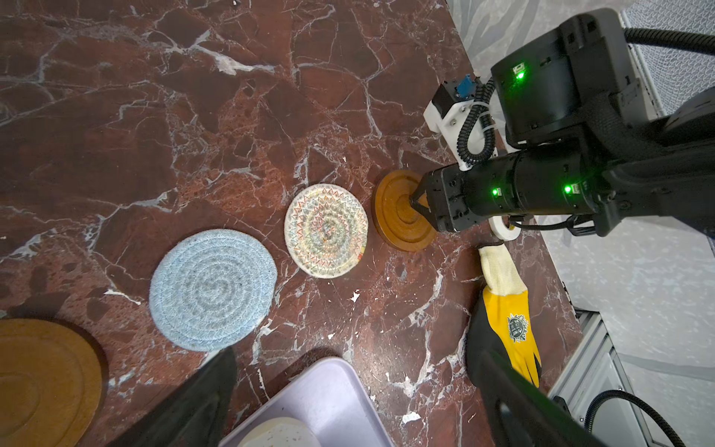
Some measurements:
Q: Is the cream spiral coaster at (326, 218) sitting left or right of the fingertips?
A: Confirmed: left.
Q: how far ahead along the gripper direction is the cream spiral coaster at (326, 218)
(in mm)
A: I'd say 211 mm.
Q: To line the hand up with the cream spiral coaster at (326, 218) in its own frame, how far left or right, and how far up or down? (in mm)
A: The sideways and vertical offset from the gripper's axis to the cream spiral coaster at (326, 218) is 32 mm left and 43 mm down.
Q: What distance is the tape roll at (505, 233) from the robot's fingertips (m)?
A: It measures 0.421 m.
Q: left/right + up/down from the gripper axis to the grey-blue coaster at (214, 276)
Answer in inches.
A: The in-plane displacement from the gripper axis to the grey-blue coaster at (214, 276) amounts to 5.3 in left and 2.6 in down.
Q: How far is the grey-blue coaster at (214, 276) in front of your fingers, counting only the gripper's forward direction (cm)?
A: The grey-blue coaster at (214, 276): 13.6 cm.
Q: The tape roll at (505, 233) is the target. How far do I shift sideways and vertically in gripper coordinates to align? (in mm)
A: To line the gripper up with the tape roll at (505, 233) in its own frame, it should move 258 mm right and 120 mm down.
